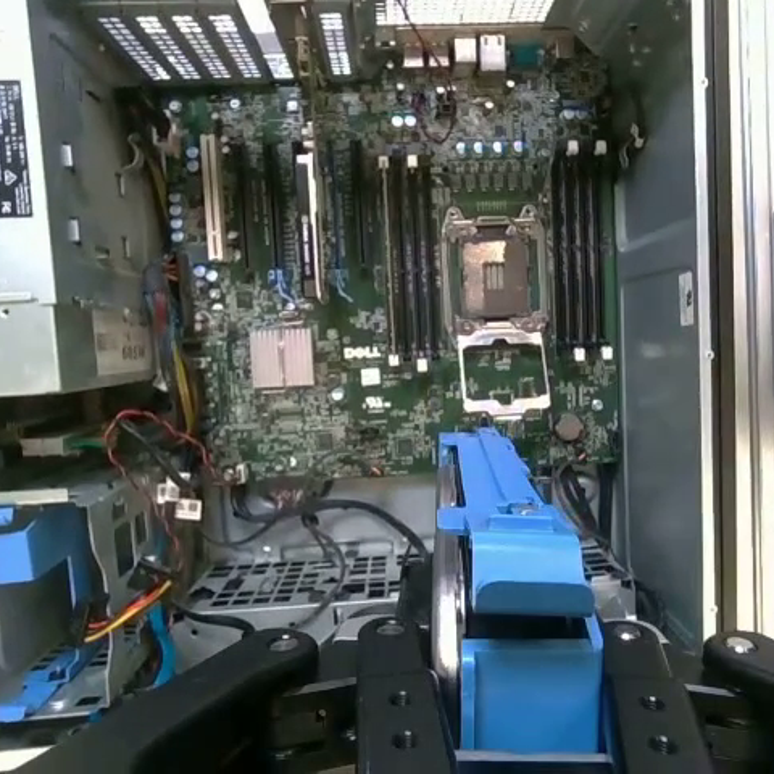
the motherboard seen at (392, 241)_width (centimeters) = 30.6
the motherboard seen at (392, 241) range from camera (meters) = 0.455
